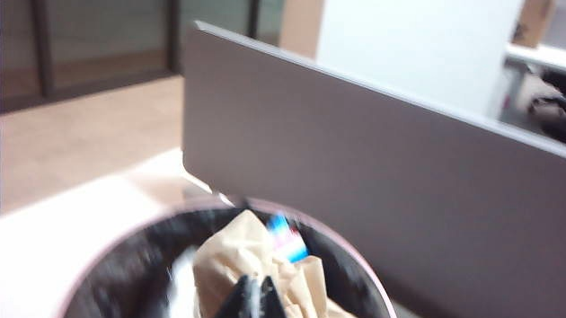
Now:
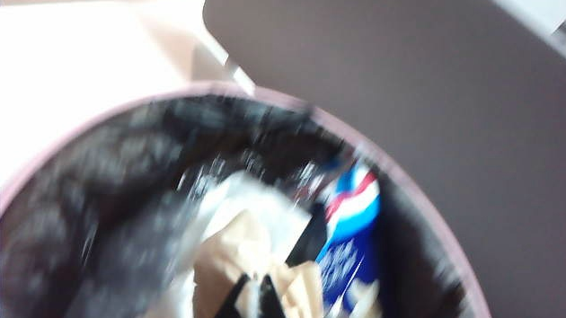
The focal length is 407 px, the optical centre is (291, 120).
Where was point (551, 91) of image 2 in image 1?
[427, 134]
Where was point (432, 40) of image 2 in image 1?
[342, 126]
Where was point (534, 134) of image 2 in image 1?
[433, 168]
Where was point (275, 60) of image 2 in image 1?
[246, 178]
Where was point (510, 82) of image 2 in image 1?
[401, 137]
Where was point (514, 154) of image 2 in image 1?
[428, 187]
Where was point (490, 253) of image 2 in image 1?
[454, 273]
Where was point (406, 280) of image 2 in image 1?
[335, 294]
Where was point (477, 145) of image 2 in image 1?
[404, 190]
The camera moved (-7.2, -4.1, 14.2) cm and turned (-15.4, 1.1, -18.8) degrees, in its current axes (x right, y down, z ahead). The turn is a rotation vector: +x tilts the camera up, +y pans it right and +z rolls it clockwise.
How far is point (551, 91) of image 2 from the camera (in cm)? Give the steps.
Same point in image 1: (427, 134)
Lens distortion: small
Corrected for the turn = (427, 134) rotated by (15.4, -1.1, 18.8) degrees = (426, 68)
Shift in x = 426 − 551 = -125 px
Pixels from centre = 426 − 291 = 135 px
Depth = (focal length × move right − pixels from centre × move ahead) ÷ shift = (407 × (-7.2) − 135 × 14.2) ÷ (-125) = (-2930.4 − 1917) ÷ (-125) = -4847.4 ÷ (-125) = 38.8 cm
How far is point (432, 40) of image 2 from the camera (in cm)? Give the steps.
Same point in image 1: (342, 126)
Lens distortion: small
Corrected for the turn = (342, 126) rotated by (15.4, -1.1, 18.8) degrees = (349, 32)
Shift in x = 349 − 432 = -83 px
Pixels from centre = 349 − 291 = 58 px
Depth = (focal length × move right − pixels from centre × move ahead) ÷ shift = (407 × (-7.2) − 58 × 14.2) ÷ (-83) = (-2930.4 − 823.6) ÷ (-83) = -3754 ÷ (-83) = 45.2 cm
